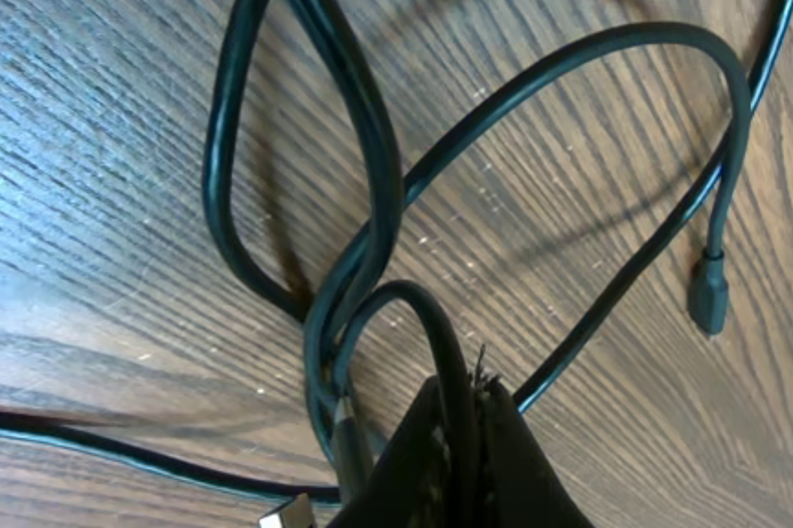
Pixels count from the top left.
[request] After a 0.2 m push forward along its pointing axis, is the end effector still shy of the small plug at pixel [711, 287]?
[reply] no
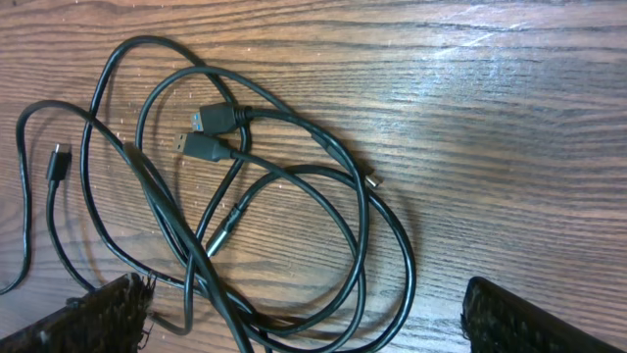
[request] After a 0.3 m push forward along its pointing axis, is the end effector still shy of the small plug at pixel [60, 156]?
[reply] no
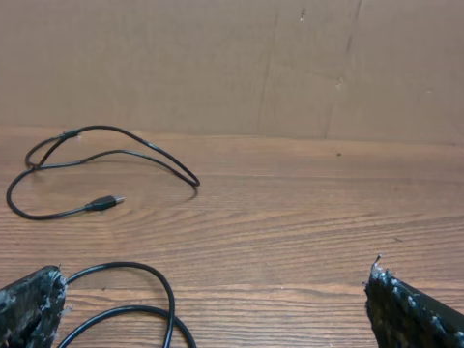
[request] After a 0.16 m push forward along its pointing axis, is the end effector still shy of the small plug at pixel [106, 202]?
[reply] yes
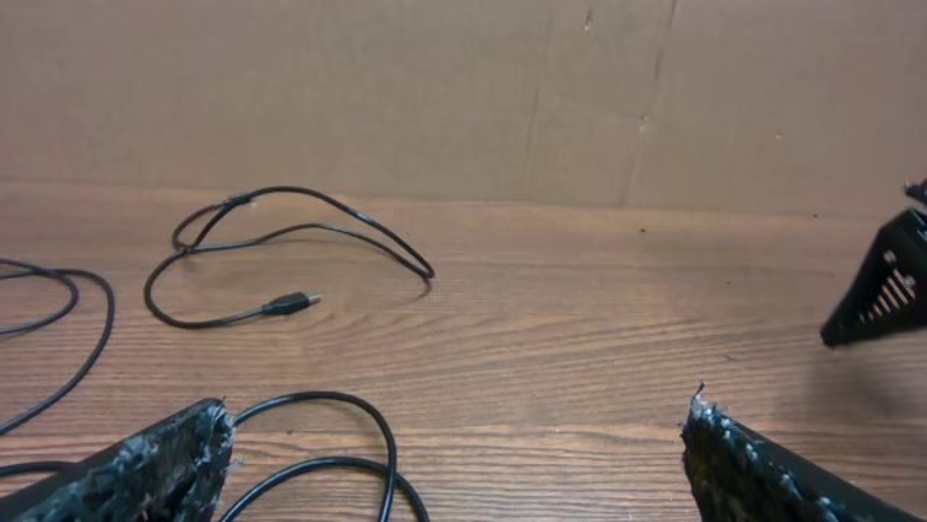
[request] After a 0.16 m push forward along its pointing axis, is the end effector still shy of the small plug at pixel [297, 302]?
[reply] yes
